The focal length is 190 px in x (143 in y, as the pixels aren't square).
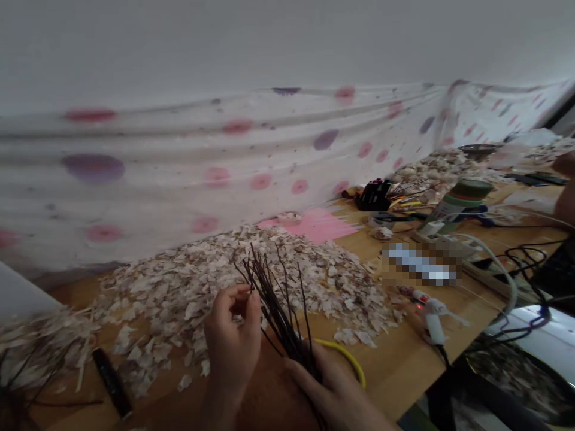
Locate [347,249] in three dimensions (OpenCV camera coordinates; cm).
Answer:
(17.7, 13.6, 61.4)

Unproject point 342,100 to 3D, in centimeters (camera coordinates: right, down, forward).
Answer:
(15.2, -43.4, 57.1)

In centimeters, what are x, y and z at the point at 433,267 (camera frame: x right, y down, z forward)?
(36.4, 17.5, 54.1)

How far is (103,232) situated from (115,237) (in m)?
0.033

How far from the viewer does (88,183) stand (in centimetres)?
33.4

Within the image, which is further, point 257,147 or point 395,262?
point 395,262

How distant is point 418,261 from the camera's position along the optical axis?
563 millimetres

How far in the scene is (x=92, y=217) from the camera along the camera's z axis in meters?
0.373

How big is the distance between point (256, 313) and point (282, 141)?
0.537 m

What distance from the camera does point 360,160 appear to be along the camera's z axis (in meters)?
0.830

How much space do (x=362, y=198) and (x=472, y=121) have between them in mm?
970

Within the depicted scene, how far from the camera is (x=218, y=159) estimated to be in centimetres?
45.8

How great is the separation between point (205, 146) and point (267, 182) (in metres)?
0.238

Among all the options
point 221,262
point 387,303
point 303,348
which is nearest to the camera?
point 303,348

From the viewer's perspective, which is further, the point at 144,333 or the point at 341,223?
the point at 341,223

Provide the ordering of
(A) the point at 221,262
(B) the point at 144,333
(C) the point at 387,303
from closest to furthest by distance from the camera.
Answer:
(B) the point at 144,333
(C) the point at 387,303
(A) the point at 221,262

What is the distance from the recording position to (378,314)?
1.401ft

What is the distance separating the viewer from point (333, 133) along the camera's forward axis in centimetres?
63.9

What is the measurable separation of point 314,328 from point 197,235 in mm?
456

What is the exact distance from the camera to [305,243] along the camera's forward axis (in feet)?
1.987

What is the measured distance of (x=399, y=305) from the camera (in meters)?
0.453

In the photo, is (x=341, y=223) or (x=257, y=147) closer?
(x=257, y=147)

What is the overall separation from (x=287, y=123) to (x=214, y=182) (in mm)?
289
